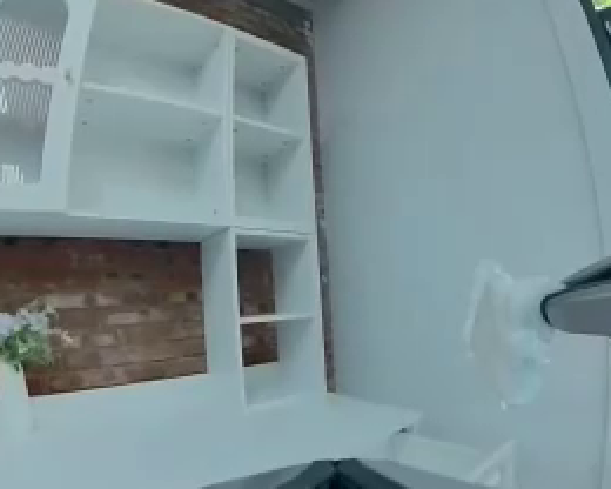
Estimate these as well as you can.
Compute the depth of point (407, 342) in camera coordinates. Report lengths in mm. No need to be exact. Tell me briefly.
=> It's about 1225 mm away.
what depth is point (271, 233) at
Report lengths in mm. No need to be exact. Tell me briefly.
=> It's roughly 1052 mm from the lens.
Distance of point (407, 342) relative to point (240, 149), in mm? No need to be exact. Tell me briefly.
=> Close to 918 mm.
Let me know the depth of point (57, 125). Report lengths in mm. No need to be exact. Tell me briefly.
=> Looks like 714 mm.
